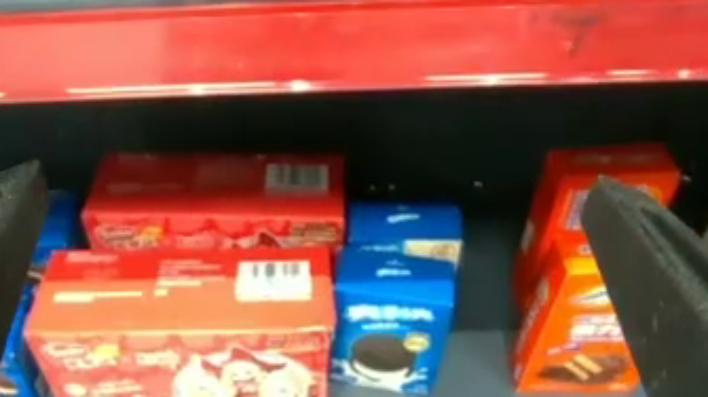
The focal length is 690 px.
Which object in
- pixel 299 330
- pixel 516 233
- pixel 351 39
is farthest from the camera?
pixel 516 233

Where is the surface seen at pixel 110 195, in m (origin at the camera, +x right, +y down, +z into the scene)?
(-0.208, -0.003, 0.576)

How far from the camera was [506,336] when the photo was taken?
2.203ft

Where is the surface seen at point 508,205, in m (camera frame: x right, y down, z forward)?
(0.159, 0.009, 0.775)

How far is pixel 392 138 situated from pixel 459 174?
0.088 m

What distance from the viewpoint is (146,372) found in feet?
1.675

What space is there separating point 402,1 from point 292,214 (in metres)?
0.287

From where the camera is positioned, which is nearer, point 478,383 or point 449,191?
point 478,383

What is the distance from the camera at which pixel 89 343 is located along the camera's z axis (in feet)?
1.585

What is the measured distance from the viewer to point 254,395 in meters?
0.546

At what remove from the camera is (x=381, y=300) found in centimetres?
54.3

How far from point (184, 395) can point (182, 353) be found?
0.059m

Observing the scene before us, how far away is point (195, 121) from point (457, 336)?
32.8 cm

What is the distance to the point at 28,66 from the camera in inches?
12.30

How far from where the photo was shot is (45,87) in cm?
31.7

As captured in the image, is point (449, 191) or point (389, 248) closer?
point (389, 248)

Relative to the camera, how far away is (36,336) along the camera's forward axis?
478 millimetres

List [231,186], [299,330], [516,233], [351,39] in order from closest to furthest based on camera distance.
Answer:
[351,39], [299,330], [231,186], [516,233]

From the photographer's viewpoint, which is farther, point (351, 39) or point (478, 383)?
point (478, 383)

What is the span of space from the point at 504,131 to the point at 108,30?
19.31 inches

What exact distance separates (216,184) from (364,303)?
0.163 metres

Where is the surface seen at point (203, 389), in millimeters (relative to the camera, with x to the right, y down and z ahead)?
(-118, 150, 532)

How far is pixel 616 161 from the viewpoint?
1.993ft
